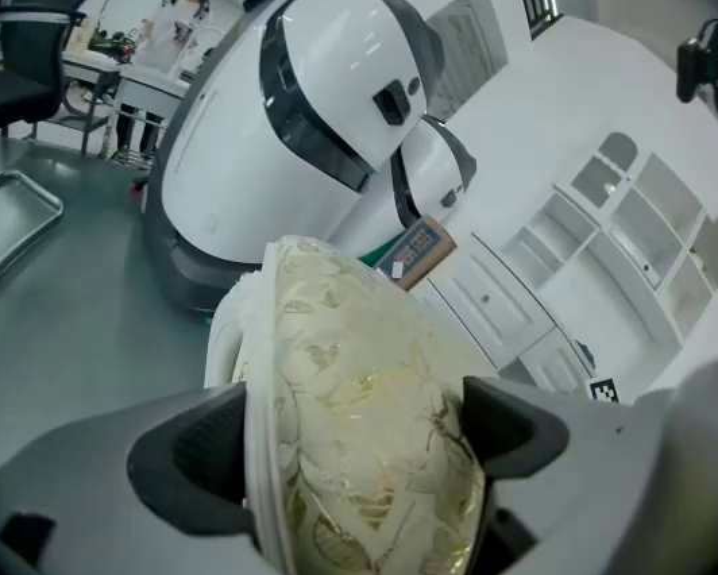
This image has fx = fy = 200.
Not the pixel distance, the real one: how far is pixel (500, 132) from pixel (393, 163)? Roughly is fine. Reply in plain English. 1.03m or so.
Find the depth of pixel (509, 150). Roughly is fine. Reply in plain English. Somewhere near 1.02m.
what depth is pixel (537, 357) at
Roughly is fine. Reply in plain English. Around 0.47m.
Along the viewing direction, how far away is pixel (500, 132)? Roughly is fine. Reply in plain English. Roughly 1.06m from the viewpoint.
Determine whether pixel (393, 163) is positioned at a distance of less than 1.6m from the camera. Yes.
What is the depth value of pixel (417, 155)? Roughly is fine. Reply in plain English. The depth is 0.80m.
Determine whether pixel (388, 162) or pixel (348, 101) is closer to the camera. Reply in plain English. The nearer one is pixel (348, 101).
